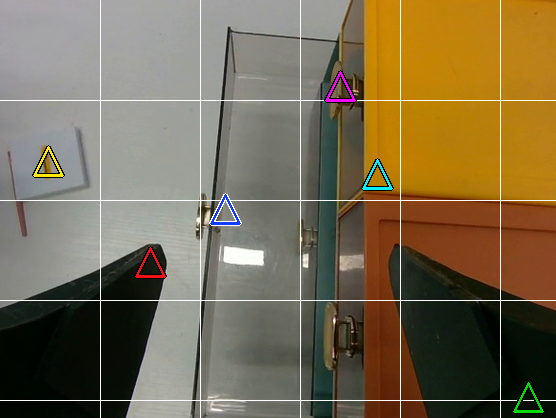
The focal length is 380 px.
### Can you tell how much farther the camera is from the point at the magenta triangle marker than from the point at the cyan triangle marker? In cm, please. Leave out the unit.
3.6

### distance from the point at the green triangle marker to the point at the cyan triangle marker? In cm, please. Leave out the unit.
16.2

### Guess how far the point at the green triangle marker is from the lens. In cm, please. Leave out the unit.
6.7

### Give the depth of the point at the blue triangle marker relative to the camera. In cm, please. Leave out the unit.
44.2

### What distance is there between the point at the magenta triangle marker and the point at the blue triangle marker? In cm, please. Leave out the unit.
22.9

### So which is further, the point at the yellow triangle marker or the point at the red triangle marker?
point at the yellow triangle marker

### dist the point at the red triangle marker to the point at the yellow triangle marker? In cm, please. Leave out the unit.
37.1

